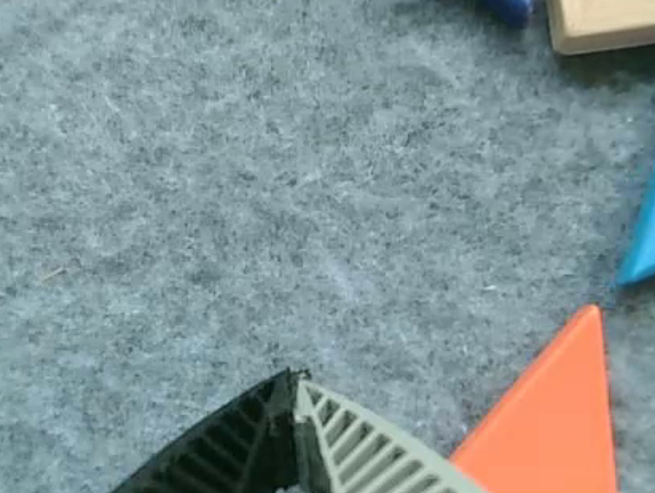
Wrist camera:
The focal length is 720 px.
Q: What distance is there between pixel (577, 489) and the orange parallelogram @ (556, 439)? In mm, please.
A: About 9 mm.
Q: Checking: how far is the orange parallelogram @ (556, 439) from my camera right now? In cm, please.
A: About 11.8 cm.
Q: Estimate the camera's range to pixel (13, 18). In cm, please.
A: About 14.4 cm.
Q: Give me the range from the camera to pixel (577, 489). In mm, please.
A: About 117 mm.
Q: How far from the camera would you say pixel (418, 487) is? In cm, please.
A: About 9.1 cm.
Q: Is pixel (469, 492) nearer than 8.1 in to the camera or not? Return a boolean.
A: True
